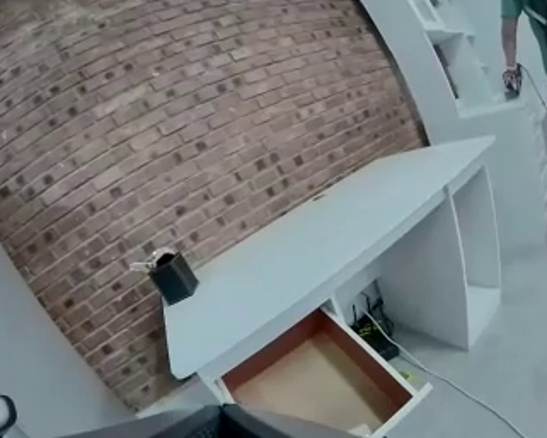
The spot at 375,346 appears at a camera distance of 107.8 cm.
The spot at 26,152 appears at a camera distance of 68.0 cm.
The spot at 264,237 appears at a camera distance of 92.7 cm.
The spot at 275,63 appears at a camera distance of 115.3 cm.
